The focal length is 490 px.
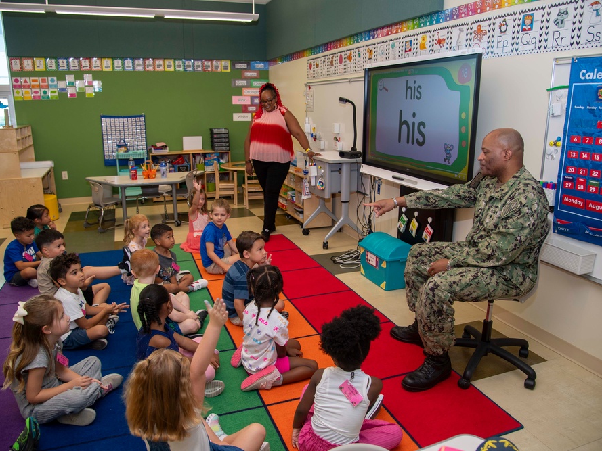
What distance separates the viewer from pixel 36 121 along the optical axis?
25.7ft

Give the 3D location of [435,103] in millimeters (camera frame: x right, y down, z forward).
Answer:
(1090, -997, 3955)

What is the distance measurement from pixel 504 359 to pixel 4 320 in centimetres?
372

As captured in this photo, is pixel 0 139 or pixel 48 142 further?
pixel 48 142

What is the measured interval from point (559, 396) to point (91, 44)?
26.3 feet

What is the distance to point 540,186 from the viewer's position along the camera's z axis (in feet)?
9.06

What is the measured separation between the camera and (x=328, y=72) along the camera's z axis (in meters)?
6.33

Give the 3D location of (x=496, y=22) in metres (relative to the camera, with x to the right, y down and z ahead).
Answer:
(1.43, -1.49, 3.56)

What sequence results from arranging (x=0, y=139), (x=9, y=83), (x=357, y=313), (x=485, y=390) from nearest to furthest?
(x=357, y=313) → (x=485, y=390) → (x=0, y=139) → (x=9, y=83)

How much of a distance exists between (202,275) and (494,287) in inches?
112

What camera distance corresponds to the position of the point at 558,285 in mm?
3278

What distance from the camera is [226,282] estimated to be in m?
3.53

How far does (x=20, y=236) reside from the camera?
4271 millimetres

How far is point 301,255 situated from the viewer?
5340mm

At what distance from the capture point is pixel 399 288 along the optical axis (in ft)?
14.6

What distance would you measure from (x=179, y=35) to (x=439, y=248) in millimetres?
6585

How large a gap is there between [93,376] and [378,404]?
1634mm

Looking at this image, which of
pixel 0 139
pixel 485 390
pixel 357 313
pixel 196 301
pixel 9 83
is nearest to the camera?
pixel 357 313

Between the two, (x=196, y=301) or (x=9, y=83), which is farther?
(x=9, y=83)

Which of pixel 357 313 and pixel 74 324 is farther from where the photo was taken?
pixel 74 324

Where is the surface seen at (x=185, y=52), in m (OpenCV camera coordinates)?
(-1.95, -2.94, 8.26)

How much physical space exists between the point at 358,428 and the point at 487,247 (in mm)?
1321

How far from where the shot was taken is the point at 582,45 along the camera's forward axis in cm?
293
